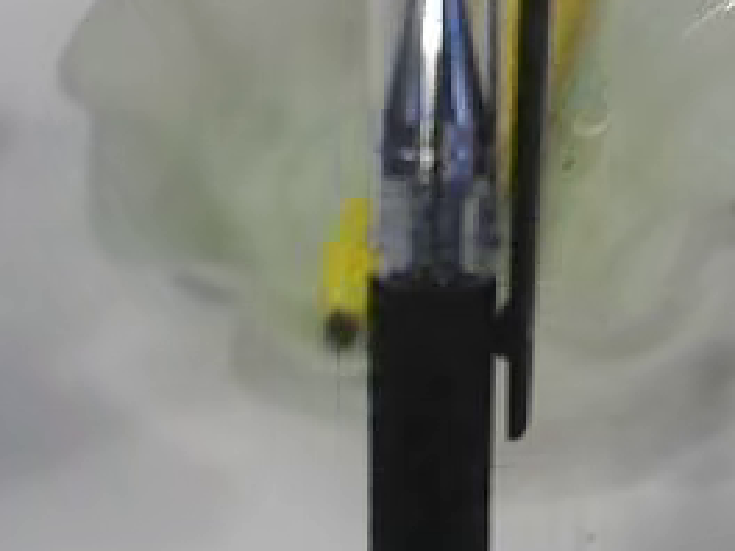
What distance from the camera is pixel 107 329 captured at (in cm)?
44.2

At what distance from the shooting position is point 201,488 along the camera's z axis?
400mm

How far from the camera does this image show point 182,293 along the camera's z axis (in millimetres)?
450

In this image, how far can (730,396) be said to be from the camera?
41.8cm

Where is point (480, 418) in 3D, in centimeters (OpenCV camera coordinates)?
(0.9, 1.1, 10.6)

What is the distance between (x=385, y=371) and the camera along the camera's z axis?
0.106 meters

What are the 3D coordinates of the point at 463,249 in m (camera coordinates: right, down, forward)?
(0.007, -0.002, 0.105)

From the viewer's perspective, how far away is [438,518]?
107mm

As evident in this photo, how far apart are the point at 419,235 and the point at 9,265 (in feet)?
1.236

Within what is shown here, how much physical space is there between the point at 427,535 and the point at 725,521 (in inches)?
11.84

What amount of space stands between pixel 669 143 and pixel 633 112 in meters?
0.025

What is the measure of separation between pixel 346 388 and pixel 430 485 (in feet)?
1.042

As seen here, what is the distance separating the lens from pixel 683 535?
0.384 meters

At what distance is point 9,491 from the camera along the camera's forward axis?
0.400 m

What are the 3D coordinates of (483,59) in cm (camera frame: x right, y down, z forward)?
(0.9, -1.6, 10.5)

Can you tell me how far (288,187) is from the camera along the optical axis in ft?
1.563

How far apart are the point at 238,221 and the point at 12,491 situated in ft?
0.395
